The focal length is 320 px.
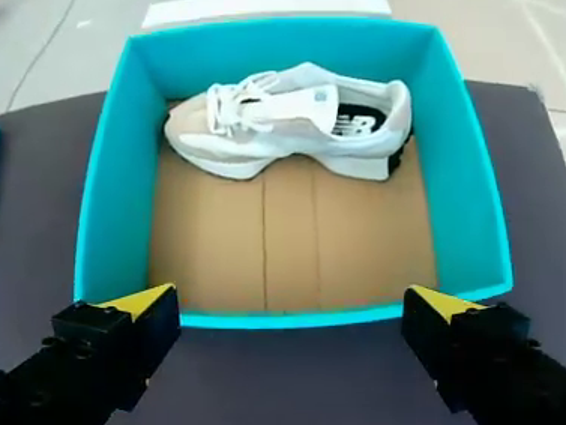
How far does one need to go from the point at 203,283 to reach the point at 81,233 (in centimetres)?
15.9

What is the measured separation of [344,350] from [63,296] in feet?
1.231

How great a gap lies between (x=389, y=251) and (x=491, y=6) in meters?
2.347

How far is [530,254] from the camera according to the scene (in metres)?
0.356

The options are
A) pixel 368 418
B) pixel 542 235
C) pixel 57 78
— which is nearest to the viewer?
pixel 368 418

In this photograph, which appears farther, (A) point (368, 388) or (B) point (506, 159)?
(B) point (506, 159)

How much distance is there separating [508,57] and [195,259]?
2.057m

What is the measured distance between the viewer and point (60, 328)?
0.070m

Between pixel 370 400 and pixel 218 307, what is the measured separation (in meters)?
0.211

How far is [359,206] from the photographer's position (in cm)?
37.9

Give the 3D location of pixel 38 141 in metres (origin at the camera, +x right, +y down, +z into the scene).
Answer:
(-0.432, -0.108, 0.424)

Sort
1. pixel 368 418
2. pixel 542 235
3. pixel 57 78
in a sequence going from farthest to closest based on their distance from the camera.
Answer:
1. pixel 57 78
2. pixel 542 235
3. pixel 368 418

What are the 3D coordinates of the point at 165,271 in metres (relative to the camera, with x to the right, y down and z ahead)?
(-0.142, 0.073, 0.363)

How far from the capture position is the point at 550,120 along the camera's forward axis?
1.376ft

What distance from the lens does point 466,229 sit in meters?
0.288

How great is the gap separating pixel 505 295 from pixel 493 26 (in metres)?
2.057

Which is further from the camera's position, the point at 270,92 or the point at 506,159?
the point at 506,159

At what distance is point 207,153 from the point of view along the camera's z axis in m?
0.347

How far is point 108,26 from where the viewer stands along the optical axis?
60.96 inches

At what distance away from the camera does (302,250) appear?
367 millimetres

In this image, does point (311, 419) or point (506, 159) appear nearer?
point (311, 419)

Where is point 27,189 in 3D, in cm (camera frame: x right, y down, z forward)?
(-42.4, -2.2, 39.9)

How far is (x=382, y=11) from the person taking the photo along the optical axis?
1.494m
